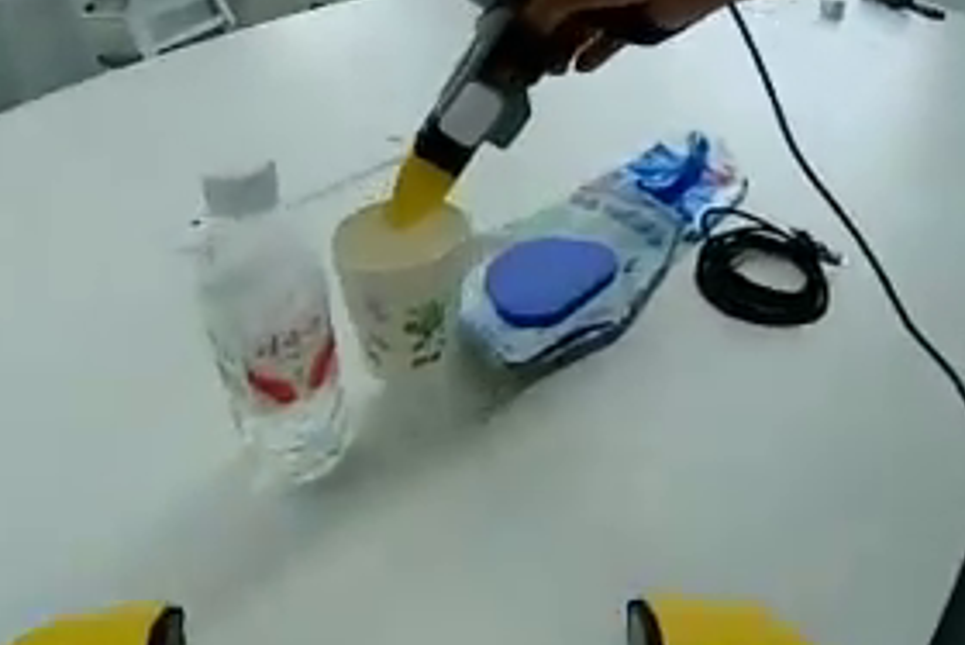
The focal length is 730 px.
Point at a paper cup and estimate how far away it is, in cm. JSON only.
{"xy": [398, 277], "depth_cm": 35.0}
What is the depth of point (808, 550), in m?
0.312
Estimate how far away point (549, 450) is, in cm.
38.6
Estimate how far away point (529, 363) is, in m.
0.428
